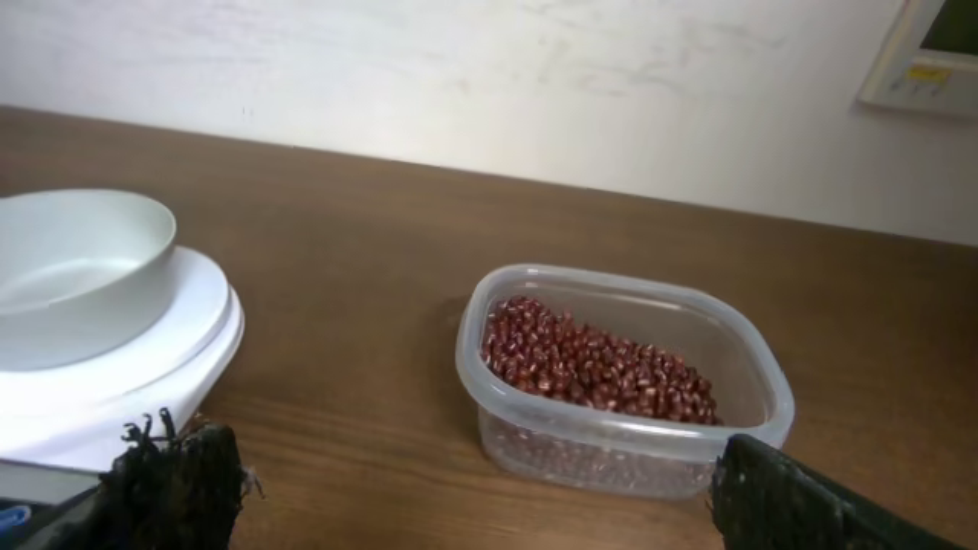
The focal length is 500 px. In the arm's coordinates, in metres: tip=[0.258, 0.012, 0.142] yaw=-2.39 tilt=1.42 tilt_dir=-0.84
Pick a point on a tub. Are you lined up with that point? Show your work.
Tub: pixel (589, 456)
Spot straight below the gripper: below the picture
Error right in the picture: about 0.061 m
Error up in the picture: about 0.088 m
Picture right, in the arm's axes = (cos(yaw), sin(yaw)) = (cos(-2.39), sin(-2.39)) = (-0.731, -0.683)
Picture up, in the arm's axes = (-sin(yaw), cos(yaw)) = (0.683, -0.731)
Move = error right * picture right + error up * picture up = 0.061 * (-0.731, -0.683) + 0.088 * (0.683, -0.731) = (0.016, -0.106) m
Target = tip + move = (0.258, 0.012) + (0.016, -0.106) = (0.274, -0.094) m
Length of the move = sqrt(0.016^2 + (-0.106)^2) = 0.107 m
Lined up (within 0.02 m)? 0.107 >= 0.02, so no
